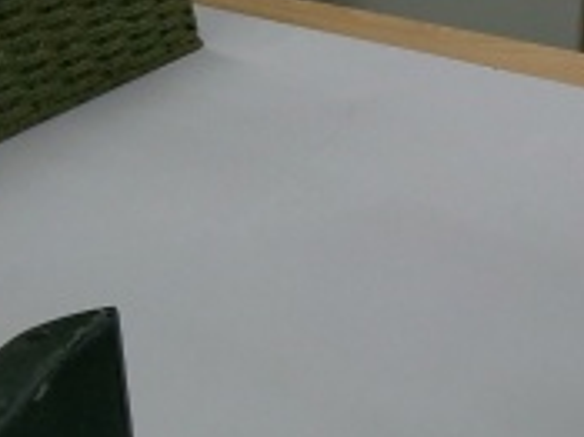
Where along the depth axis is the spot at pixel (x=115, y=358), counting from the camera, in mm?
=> 94
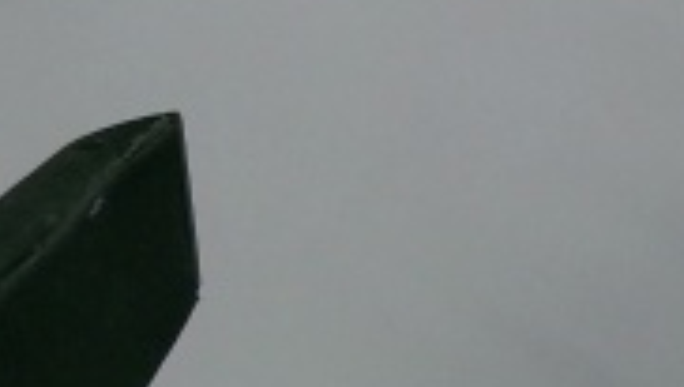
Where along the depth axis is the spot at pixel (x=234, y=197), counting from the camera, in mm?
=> 281
